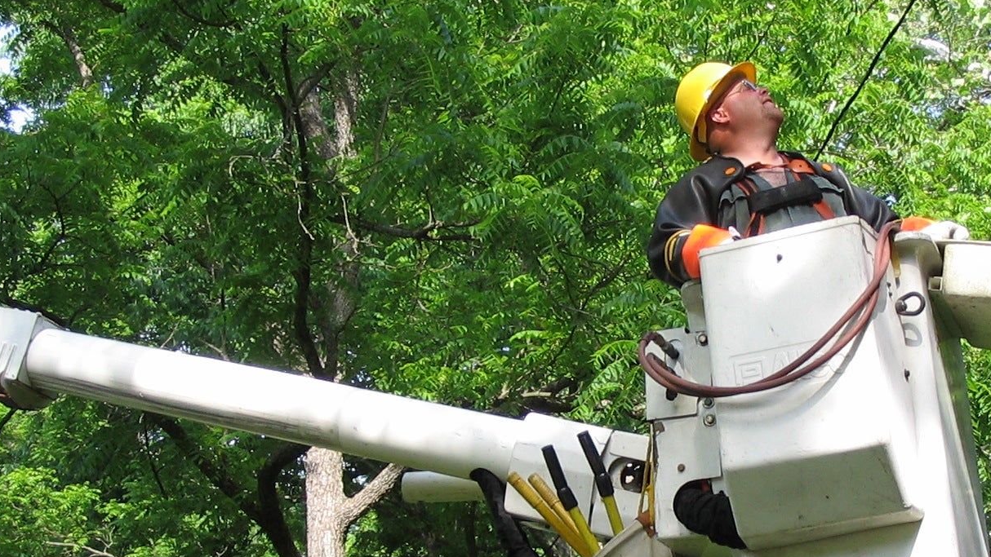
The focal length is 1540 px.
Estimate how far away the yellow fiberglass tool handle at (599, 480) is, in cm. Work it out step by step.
Opposite edges: (583, 430), (620, 532)
Physical span ~ 30.8 cm
Span in pixels = sqrt((620 - 583)**2 + (532 - 430)**2) = 109 px
Distance from the camera = focal length * physical span / span in pixels = 1540 * 30.8 / 109 = 435.2 cm
